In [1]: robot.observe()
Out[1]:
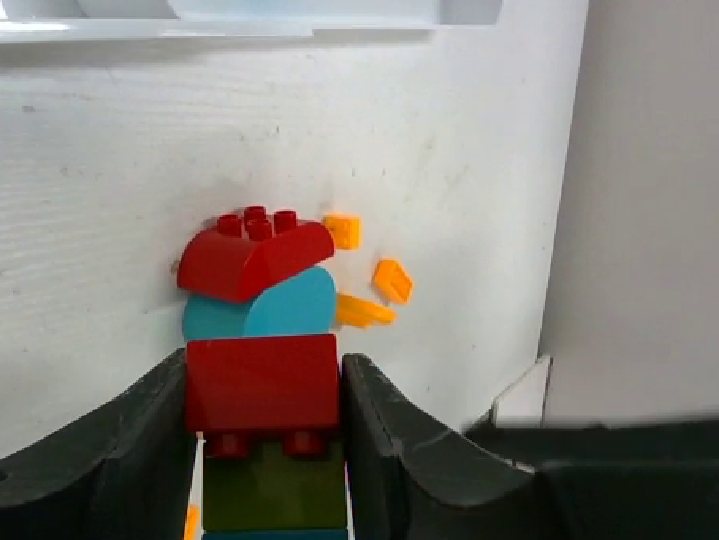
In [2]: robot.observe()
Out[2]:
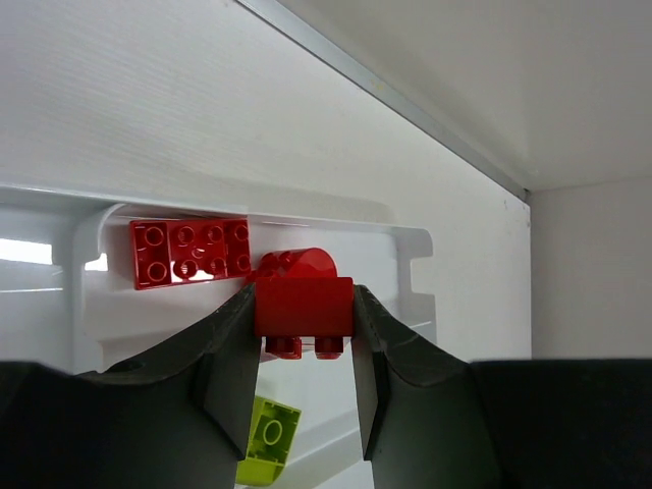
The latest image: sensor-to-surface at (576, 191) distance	646 millimetres.
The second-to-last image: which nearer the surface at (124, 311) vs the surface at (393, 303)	The surface at (124, 311).
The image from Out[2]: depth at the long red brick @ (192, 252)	195 millimetres.
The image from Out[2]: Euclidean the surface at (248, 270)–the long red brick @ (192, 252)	33 millimetres.
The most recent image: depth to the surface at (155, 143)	210 millimetres.
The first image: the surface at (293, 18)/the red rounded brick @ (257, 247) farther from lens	The surface at (293, 18).
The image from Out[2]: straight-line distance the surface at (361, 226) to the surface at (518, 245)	408 millimetres.
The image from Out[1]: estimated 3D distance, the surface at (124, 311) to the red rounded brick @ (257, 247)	53 millimetres.
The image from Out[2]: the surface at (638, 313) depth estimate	569 millimetres.
